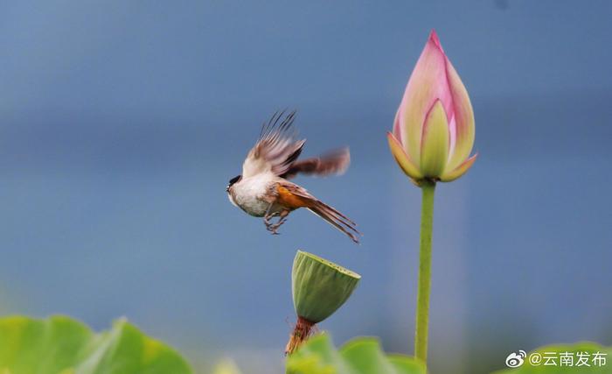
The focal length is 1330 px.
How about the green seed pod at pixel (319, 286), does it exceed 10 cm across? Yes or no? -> No.
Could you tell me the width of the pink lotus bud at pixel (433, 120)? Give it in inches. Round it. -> 3 in.
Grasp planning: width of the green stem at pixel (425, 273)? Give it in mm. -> 11 mm.
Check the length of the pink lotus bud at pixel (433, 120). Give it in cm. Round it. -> 17 cm.
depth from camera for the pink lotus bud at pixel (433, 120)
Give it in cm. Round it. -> 148 cm.
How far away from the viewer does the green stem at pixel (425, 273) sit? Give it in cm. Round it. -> 136 cm.
